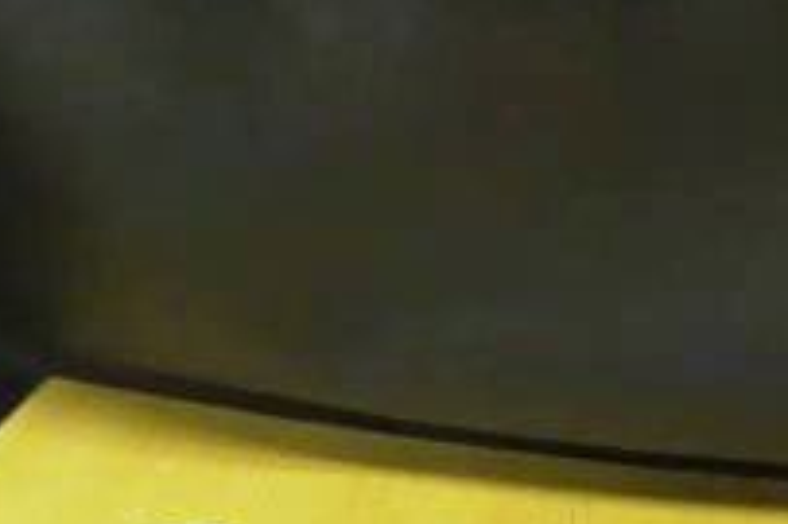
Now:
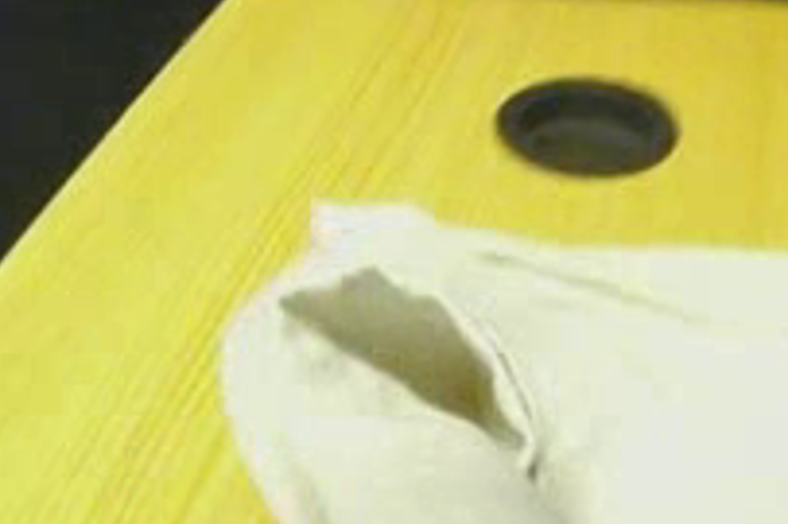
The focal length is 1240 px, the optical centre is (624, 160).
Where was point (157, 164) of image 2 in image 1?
out of view
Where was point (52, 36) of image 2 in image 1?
out of view
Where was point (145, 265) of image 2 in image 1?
out of view
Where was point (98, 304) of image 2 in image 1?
out of view
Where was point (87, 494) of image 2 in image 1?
out of view
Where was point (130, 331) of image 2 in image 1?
out of view
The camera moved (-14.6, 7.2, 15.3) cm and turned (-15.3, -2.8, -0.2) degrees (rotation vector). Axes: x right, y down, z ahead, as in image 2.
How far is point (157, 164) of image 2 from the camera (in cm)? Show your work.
Match in image 1: out of view, so can't triangulate
Depth: about 33.7 cm
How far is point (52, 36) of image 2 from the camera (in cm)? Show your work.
Match in image 1: out of view, so can't triangulate
Depth: about 44.5 cm
